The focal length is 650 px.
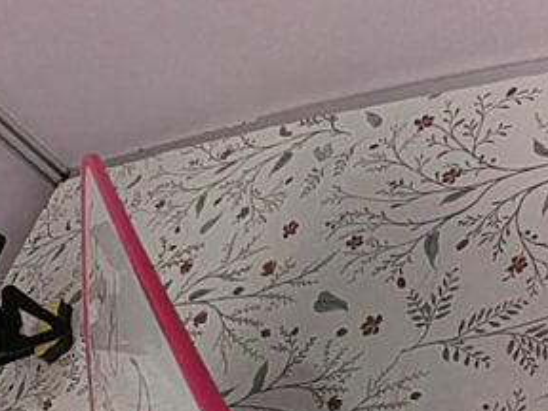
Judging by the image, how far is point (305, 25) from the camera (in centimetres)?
59.6

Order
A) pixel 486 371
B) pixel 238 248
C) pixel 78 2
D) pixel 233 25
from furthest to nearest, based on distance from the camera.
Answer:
pixel 78 2
pixel 233 25
pixel 238 248
pixel 486 371

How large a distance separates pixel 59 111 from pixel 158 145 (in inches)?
6.00

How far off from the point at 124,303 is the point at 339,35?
40.7 cm

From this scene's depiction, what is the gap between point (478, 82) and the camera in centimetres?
53.1

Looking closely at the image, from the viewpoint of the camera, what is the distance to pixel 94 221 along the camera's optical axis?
0.317 meters

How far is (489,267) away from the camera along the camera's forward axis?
408mm

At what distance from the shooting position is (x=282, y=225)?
0.563 metres

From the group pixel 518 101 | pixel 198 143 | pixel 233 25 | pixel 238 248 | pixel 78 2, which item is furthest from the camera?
pixel 198 143

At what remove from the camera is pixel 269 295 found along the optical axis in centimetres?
51.5

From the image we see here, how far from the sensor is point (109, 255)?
0.928 feet

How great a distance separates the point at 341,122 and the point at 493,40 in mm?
163

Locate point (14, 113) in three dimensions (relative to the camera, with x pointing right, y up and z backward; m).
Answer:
(-0.382, 0.141, -0.904)

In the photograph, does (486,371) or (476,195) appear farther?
(476,195)

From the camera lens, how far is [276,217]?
573mm

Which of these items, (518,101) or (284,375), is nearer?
(284,375)

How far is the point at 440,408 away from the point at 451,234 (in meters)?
0.131

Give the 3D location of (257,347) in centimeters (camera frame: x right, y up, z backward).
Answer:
(-1.2, -10.7, -48.5)

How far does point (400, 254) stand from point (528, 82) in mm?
183

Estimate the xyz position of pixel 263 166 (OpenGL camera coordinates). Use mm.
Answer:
(-10, 38, -638)

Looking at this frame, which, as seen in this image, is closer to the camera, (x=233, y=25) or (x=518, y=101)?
(x=518, y=101)

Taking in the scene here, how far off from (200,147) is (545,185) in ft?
1.393

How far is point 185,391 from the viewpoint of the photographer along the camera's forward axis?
0.178 metres
